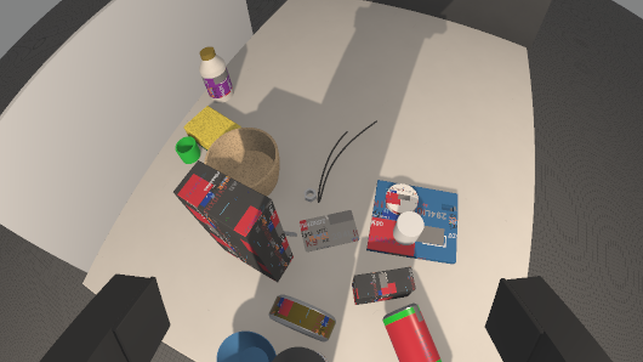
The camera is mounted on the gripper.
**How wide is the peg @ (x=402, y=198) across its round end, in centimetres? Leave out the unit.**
5.4

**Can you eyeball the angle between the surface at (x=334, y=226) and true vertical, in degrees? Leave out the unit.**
90

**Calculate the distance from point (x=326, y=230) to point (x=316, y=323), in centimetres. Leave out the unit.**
17.2

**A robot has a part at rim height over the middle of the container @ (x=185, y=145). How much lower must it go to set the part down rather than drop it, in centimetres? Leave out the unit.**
3.0

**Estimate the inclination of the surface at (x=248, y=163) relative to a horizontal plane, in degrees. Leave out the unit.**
0

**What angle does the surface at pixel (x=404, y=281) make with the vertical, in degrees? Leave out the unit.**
90

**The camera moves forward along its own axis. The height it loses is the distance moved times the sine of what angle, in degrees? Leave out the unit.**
59

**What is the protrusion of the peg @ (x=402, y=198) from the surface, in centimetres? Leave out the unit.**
0.9

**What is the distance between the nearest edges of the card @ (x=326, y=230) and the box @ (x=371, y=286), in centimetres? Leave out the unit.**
6.5

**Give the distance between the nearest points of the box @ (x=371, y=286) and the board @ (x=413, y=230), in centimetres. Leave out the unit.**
3.1

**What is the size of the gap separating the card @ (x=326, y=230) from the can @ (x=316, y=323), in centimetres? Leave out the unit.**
8.4

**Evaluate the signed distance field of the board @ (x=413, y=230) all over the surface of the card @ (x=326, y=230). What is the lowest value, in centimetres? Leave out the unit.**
1.3

